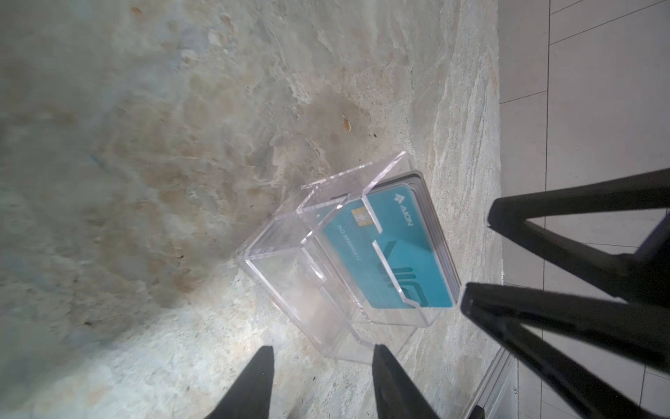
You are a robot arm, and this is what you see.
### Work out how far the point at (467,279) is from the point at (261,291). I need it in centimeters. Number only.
30.4

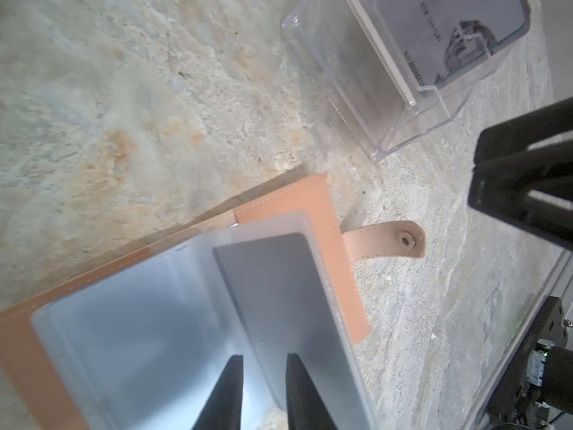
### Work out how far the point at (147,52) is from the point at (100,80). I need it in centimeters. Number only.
2.3

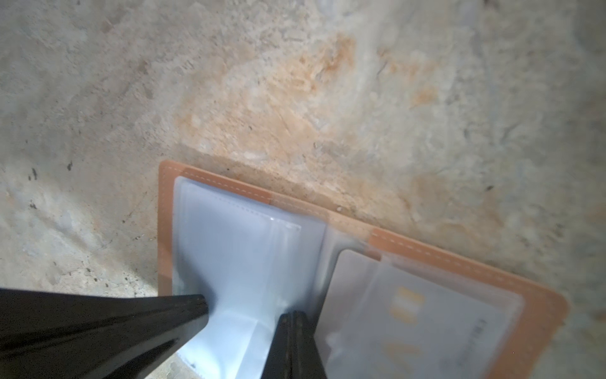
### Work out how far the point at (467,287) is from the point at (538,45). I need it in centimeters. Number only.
7.5

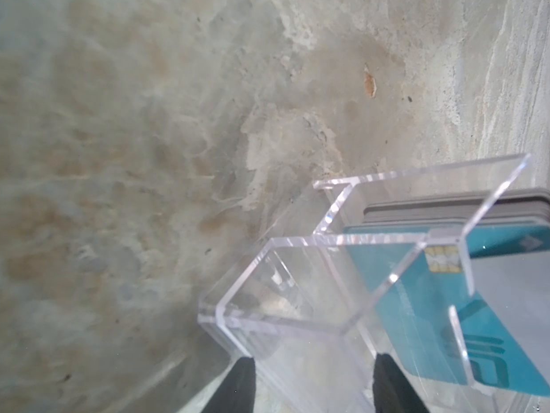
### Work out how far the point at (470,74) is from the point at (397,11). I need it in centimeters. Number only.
8.0

